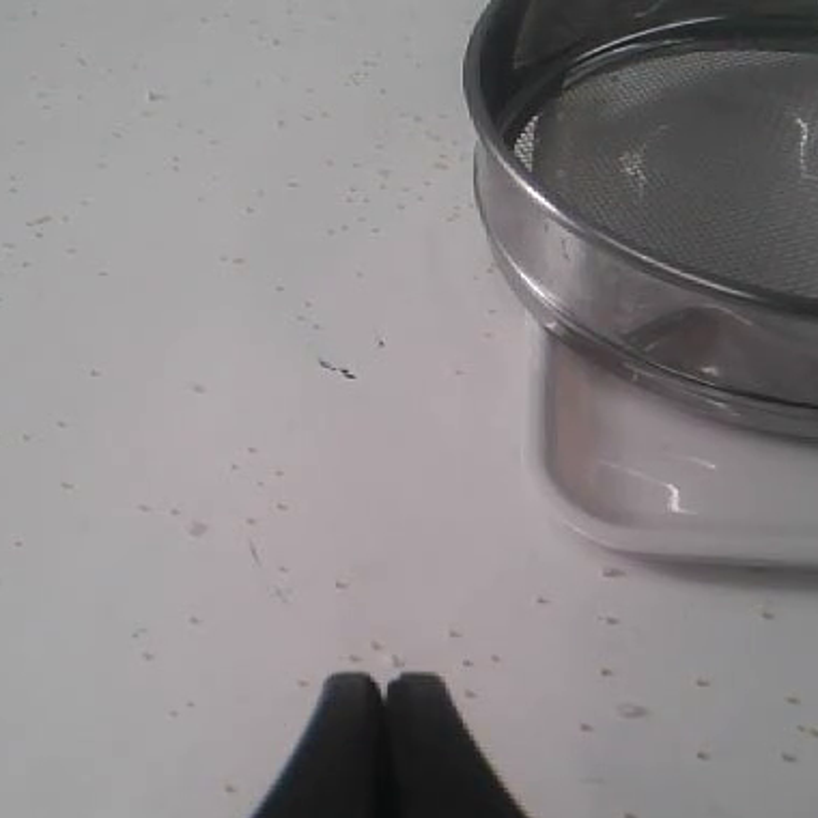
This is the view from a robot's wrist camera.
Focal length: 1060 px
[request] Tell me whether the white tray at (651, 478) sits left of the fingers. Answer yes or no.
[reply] No.
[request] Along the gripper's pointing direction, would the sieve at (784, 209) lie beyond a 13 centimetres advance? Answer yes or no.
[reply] Yes.
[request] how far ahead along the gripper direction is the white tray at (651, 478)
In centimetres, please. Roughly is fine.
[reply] 16
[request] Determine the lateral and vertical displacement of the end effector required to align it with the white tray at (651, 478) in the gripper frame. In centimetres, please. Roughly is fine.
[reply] 7 to the right / 3 down
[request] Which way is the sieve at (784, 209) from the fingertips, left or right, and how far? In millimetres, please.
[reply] 127 to the right
